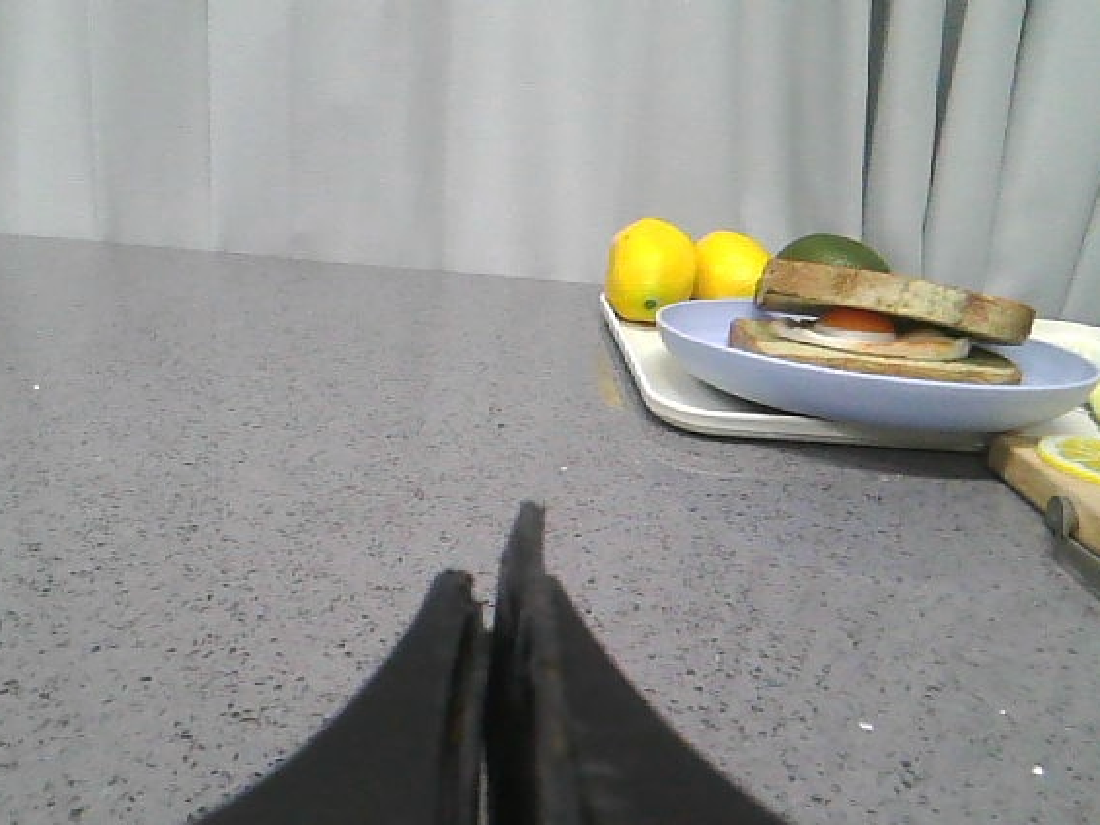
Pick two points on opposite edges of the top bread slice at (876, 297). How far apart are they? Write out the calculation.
True span ≈ 13.8 cm
Edges: (760, 280), (1031, 321)
Apparent span = √((1031 − 760)² + (321 − 280)²) = 274 px
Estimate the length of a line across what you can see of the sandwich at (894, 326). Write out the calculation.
True span ≈ 12.6 cm
Edges: (757, 302), (995, 344)
Apparent span = √((995 − 757)² + (344 − 302)²) = 242 px
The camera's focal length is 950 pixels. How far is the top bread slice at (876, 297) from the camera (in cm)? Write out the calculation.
Distance = focal length × true span / apparent span = 950 × 13.8 / 274 = 47.8 cm
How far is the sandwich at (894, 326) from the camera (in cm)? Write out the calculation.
Distance = focal length × true span / apparent span = 950 × 12.6 / 242 = 49.5 cm
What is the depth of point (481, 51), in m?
0.720
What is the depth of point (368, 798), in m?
0.069
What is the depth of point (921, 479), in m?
0.441
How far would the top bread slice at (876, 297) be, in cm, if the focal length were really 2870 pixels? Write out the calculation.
Distance = focal length × true span / apparent span = 2870 × 13.8 / 274 = 144.5 cm
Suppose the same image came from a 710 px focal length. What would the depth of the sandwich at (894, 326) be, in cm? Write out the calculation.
Distance = focal length × true span / apparent span = 710 × 12.6 / 242 = 37.0 cm
